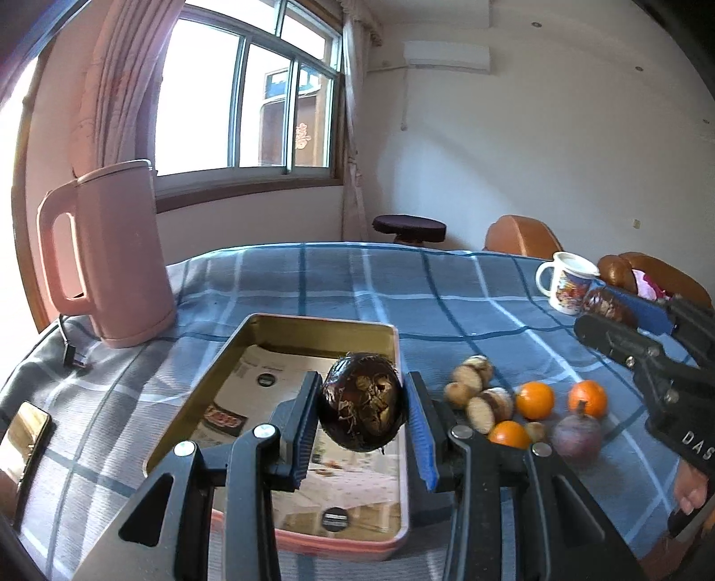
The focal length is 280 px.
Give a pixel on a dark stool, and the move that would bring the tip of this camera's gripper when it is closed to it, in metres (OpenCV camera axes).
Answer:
(409, 228), offset (0.382, -0.650, 1.915)

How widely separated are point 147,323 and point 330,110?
7.725 ft

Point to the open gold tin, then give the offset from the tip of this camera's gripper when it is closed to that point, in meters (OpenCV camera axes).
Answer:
[277,340], offset (-0.087, -0.001, 0.151)

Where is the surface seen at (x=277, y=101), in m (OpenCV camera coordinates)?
(-0.551, -1.379, 1.392)

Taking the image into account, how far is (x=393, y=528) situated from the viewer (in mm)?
127

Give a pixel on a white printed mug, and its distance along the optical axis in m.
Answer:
(565, 282), 0.393 m

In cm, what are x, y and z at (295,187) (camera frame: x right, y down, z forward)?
(-44.2, -82.0, 170.6)

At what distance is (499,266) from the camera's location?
0.48m

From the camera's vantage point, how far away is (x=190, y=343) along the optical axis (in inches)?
10.86

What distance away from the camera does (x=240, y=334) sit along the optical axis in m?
0.24

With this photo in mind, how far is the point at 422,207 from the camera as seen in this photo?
2444 mm

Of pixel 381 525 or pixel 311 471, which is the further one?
pixel 311 471

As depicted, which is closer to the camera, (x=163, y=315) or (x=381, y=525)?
(x=381, y=525)

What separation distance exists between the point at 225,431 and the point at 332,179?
230.4cm

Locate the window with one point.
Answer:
(250, 98)

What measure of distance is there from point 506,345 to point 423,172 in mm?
2407

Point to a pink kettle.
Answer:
(112, 255)

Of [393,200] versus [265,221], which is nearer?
[265,221]

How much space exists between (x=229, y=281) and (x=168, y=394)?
0.716 ft

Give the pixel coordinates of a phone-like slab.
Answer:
(25, 440)

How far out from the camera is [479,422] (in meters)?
0.20

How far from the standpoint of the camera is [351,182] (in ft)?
7.54

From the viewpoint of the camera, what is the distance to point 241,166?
1314mm
